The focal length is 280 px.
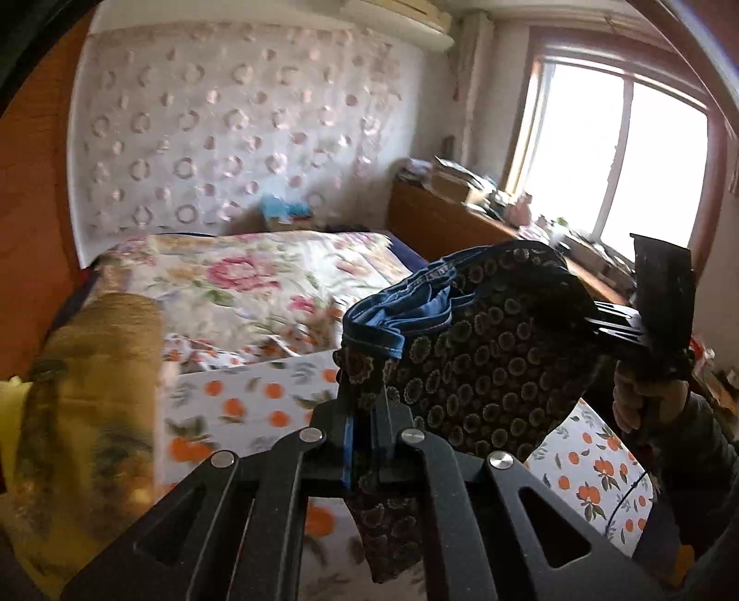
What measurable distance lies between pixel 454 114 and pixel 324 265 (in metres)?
1.625

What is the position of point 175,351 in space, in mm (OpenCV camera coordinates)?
(-440, 93, 567)

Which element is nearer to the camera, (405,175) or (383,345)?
(383,345)

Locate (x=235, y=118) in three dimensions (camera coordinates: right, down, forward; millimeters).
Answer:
(-744, -1138, 1281)

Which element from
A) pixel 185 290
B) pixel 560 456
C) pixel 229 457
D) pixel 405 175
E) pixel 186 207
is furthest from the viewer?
pixel 405 175

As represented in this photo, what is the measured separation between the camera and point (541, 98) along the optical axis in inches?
46.79

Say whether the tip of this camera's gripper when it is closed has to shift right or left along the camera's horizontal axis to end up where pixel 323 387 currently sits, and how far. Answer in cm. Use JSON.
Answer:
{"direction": "left", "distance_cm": 4.0}

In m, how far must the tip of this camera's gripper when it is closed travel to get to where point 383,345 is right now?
0.054

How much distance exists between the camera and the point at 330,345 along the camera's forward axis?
26.72 inches

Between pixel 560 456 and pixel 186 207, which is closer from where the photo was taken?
pixel 560 456

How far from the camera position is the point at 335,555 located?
6.06 inches

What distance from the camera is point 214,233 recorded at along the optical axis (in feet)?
5.354

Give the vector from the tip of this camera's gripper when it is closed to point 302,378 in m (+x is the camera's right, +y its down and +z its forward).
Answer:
(-0.063, 0.036, 0.165)

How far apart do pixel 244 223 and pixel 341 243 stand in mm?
862

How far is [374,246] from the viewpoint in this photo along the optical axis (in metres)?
1.291

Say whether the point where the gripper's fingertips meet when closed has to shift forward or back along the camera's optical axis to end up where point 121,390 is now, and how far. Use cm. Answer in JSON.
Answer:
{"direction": "forward", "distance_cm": 3.0}

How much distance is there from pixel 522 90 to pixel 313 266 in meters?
1.772

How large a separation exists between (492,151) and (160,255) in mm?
2013

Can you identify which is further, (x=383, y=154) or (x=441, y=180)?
(x=383, y=154)

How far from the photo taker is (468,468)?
0.067m

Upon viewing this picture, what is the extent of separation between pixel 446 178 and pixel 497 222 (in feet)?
1.386

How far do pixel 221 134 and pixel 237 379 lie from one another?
65.79 inches

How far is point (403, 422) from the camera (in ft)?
0.276

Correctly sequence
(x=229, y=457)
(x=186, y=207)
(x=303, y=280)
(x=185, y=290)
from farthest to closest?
(x=186, y=207), (x=303, y=280), (x=185, y=290), (x=229, y=457)

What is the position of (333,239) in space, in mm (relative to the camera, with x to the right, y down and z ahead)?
(-130, -327, 1266)

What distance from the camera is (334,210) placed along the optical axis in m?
1.919

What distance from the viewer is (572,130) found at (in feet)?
3.648
